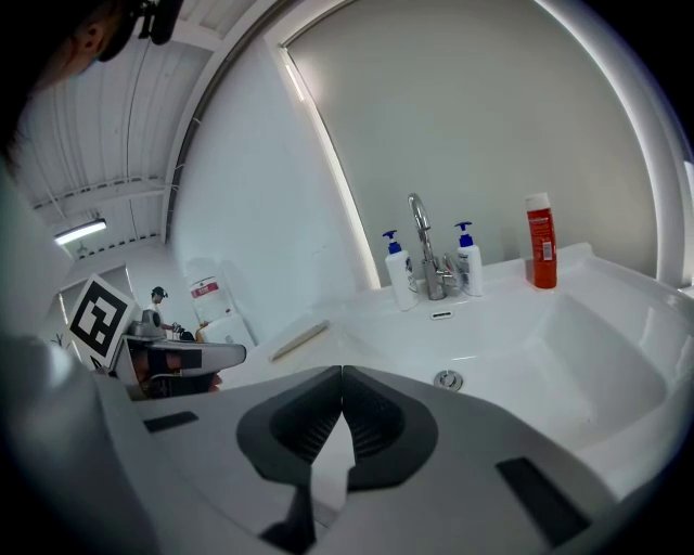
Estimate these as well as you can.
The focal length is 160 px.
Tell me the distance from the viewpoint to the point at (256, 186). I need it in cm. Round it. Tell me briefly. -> Depth: 66 cm.
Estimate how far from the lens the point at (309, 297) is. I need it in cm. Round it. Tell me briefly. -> About 70 cm from the camera.
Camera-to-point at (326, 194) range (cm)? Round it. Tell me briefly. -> Depth: 53 cm.
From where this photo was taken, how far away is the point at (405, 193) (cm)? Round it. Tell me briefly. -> About 53 cm from the camera.
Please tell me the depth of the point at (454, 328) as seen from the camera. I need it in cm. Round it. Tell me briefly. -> Roughly 34 cm.
